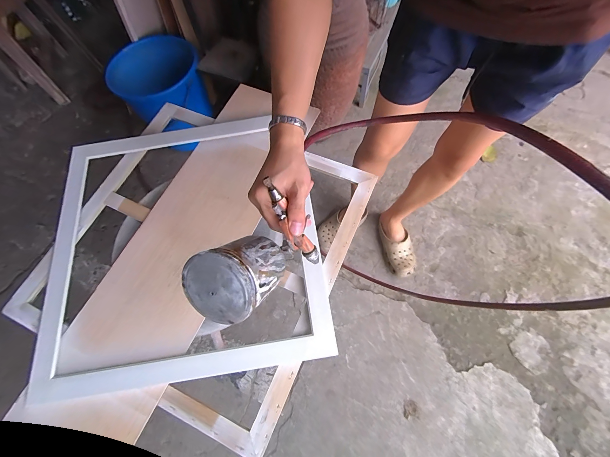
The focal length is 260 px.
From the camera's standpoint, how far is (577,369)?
866mm

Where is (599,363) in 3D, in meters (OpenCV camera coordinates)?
(0.959, 0.440, 0.862)

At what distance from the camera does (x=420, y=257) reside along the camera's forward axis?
103.3 cm

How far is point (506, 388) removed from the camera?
2.811 feet

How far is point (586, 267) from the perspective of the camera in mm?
981

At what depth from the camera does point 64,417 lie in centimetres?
47.6

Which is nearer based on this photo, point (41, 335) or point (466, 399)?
point (41, 335)

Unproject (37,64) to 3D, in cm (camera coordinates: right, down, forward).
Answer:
(-131.0, -80.4, 129.8)

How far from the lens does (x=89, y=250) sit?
3.473 ft

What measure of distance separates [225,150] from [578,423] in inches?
51.94

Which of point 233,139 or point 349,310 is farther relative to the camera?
point 349,310

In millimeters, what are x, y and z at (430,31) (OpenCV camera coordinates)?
(203, -320, 429)

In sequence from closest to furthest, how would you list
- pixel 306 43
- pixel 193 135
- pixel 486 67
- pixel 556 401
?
pixel 306 43
pixel 486 67
pixel 193 135
pixel 556 401

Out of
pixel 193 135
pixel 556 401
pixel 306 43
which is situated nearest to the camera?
pixel 306 43

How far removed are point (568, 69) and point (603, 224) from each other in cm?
101.8

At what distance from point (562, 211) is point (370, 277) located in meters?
0.856

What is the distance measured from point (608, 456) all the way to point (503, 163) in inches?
41.27

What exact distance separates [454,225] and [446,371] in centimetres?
54.7

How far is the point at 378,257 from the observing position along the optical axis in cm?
104.5

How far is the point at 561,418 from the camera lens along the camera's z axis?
0.811 m

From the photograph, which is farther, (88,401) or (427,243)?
(427,243)

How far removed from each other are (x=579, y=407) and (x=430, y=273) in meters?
0.575

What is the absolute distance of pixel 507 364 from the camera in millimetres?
890
